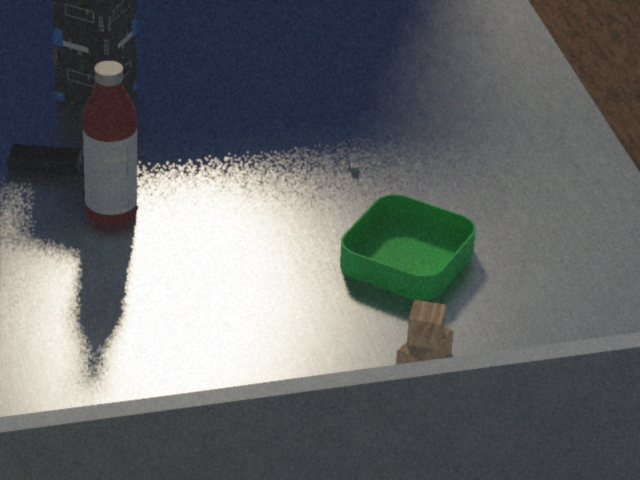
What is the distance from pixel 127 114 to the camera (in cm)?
236.4

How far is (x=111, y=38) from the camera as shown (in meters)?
2.561

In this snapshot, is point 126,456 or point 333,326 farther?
point 333,326

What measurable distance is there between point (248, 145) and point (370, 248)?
24.3 cm

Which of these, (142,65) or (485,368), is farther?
(142,65)

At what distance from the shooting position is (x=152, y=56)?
2725mm

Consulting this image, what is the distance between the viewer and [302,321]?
231.0 centimetres

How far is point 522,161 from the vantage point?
256.9 cm

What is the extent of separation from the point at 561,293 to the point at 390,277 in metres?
0.186

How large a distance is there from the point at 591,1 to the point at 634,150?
500 millimetres

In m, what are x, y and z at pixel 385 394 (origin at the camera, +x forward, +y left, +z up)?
(1.971, -0.059, -0.138)

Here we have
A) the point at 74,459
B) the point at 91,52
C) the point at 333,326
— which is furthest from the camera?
the point at 91,52

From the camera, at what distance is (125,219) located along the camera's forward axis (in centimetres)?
243.6

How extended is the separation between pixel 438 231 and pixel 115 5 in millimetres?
463

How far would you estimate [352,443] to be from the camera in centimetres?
199.6

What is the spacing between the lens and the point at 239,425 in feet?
6.395

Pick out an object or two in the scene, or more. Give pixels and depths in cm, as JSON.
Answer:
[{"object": "bottle", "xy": [110, 149], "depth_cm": 237.4}]

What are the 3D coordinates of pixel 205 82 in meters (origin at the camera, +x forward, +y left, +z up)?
(2.681, 0.139, 0.192)
